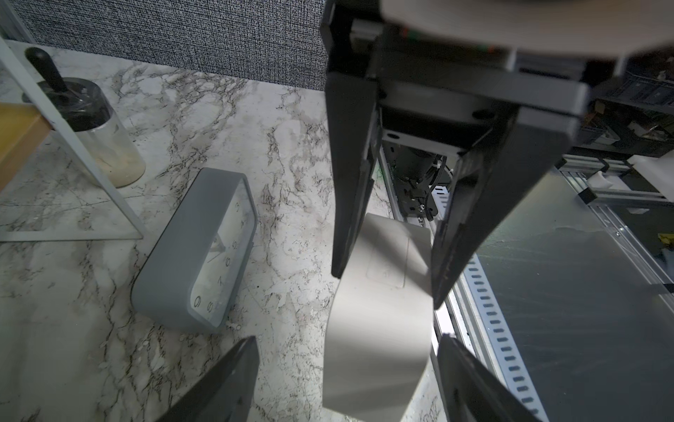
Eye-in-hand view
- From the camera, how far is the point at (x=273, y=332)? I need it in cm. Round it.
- 27 cm
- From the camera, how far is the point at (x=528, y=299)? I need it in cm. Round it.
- 37 cm
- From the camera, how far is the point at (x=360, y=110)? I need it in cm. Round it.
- 9 cm
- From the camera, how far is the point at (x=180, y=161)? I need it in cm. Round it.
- 36 cm
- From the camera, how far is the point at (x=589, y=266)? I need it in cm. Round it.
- 45 cm
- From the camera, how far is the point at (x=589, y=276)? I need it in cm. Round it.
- 43 cm
